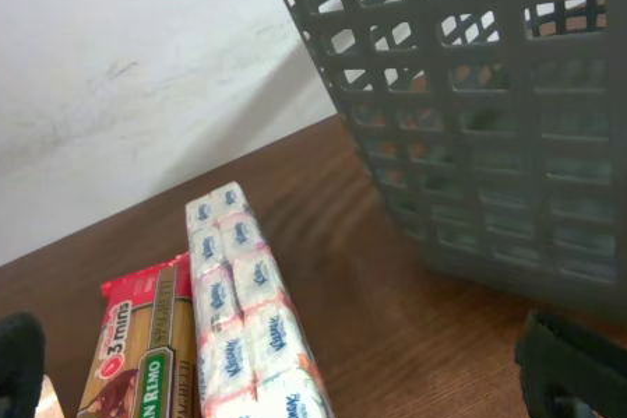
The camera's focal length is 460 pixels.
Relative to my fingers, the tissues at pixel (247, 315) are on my left.
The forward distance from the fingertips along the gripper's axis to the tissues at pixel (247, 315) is 130 millimetres.
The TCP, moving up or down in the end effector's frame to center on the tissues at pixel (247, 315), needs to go 116 millimetres down.
